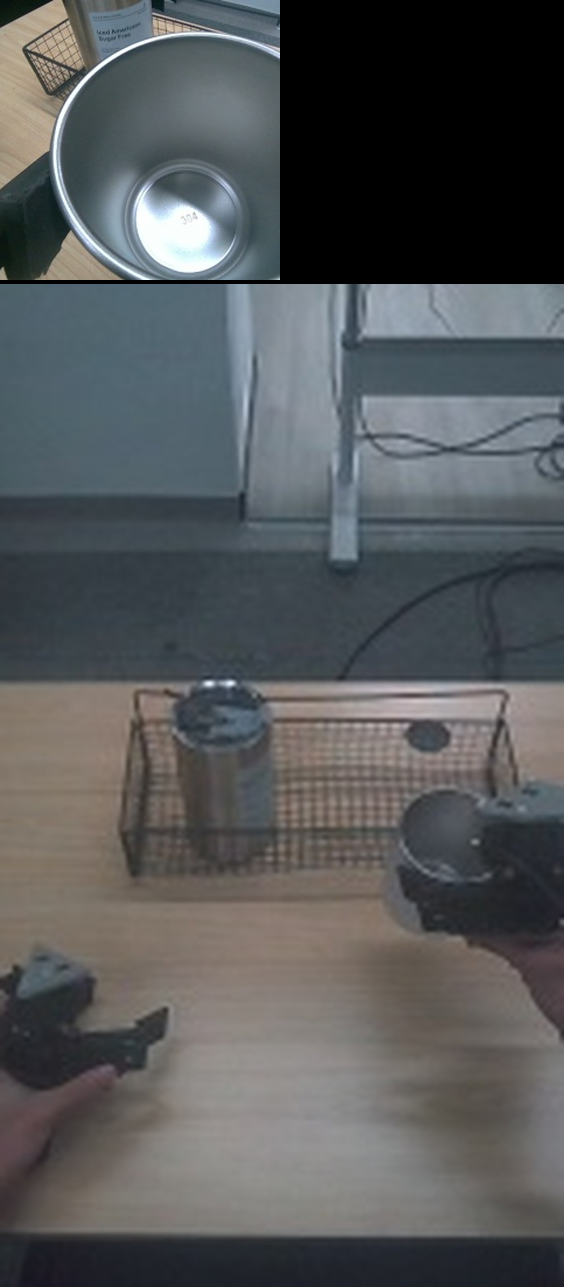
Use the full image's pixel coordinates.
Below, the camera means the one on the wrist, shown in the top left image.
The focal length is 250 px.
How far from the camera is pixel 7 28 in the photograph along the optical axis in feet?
1.733

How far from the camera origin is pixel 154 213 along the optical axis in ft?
0.359

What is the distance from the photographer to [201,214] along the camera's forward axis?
4.19 inches

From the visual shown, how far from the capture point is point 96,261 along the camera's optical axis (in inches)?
9.16

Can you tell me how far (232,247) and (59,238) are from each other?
0.064m

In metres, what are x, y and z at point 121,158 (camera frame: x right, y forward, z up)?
(-0.006, 0.099, -0.007)

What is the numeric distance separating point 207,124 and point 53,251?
0.068 metres

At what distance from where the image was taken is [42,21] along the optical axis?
0.531 meters

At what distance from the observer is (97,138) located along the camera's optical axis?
87 millimetres

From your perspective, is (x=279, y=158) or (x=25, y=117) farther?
(x=25, y=117)

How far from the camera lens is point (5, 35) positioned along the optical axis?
1.677 feet

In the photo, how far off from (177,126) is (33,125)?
0.292m

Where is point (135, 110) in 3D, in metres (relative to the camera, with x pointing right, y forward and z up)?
(-0.001, 0.094, 0.011)

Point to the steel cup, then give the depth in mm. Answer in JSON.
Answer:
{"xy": [201, 158], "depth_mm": 113}

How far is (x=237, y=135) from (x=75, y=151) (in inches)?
2.36

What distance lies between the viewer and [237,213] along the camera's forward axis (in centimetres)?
10.3

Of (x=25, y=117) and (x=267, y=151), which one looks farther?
(x=25, y=117)

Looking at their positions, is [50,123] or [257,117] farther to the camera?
[50,123]
